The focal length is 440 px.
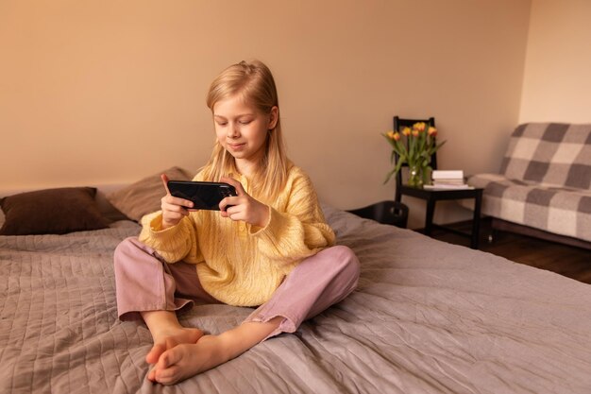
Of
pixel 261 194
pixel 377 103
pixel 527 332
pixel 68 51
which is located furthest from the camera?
pixel 377 103

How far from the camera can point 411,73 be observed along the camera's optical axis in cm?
276

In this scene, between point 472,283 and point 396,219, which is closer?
point 472,283

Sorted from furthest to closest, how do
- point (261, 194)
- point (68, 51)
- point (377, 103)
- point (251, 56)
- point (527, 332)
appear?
point (377, 103), point (251, 56), point (68, 51), point (261, 194), point (527, 332)

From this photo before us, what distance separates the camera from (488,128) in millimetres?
3258

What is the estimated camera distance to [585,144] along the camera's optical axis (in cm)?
280

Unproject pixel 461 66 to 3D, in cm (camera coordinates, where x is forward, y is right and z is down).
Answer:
(299, 114, -89)

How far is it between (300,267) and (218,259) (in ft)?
0.79

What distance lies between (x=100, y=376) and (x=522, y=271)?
3.81ft

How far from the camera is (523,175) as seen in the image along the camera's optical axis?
3.06m

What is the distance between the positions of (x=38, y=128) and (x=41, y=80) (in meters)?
0.19

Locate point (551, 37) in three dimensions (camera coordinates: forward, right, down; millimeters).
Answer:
(3174, 1864, -1160)

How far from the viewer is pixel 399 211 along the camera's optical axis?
2.36 meters

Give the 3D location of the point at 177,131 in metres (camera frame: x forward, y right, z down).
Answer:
(2.07, -0.56, -0.31)

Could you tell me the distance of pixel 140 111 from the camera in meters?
1.97

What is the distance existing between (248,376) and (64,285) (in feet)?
2.13

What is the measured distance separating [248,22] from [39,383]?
188cm

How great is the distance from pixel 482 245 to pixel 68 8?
8.47ft

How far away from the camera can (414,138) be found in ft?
8.20

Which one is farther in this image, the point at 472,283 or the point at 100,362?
the point at 472,283

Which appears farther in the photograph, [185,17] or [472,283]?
[185,17]

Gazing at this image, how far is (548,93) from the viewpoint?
3.22 metres

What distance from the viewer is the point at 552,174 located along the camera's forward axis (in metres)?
2.89
